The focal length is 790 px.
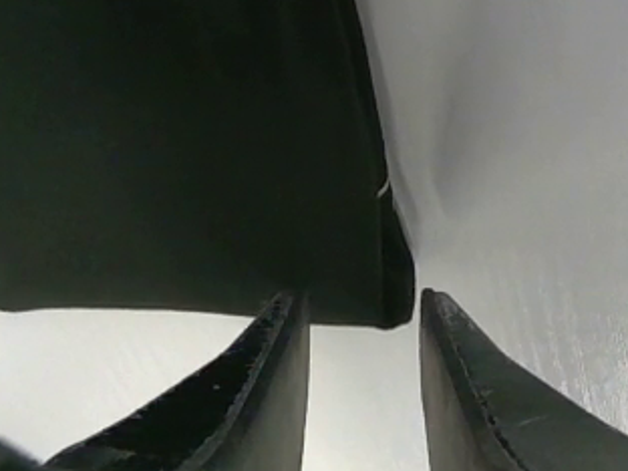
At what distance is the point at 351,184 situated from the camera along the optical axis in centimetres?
15.4

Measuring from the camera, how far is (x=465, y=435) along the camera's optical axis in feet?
0.28

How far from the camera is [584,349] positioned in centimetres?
15.7

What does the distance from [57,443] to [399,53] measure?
0.669ft

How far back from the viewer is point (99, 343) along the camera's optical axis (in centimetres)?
23.4

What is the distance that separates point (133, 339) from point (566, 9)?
0.497 feet

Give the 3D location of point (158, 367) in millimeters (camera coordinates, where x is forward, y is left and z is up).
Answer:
(227, 44, -37)

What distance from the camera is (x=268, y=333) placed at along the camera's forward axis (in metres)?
0.12

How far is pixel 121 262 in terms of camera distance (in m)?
0.19

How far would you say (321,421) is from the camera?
0.21 metres

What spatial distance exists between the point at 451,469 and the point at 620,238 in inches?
2.58

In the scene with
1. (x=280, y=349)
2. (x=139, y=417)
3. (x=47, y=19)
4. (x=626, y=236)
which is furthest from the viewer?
(x=47, y=19)

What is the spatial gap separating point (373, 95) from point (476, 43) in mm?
22

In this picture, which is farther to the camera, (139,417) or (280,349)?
(280,349)

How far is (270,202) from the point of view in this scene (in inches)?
6.49

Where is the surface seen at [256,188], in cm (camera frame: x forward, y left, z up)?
(16.4, 1.2, 1.0)

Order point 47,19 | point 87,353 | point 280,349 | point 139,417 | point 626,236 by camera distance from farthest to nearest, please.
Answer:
1. point 87,353
2. point 47,19
3. point 626,236
4. point 280,349
5. point 139,417

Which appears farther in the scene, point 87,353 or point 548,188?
point 87,353

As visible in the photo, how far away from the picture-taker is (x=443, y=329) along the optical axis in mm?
118

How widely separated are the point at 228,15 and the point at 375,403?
10.1 centimetres

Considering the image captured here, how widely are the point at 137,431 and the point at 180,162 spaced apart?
92 mm

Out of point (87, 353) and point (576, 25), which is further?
point (87, 353)

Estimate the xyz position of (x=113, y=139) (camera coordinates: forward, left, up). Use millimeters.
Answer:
(173, 43, 21)
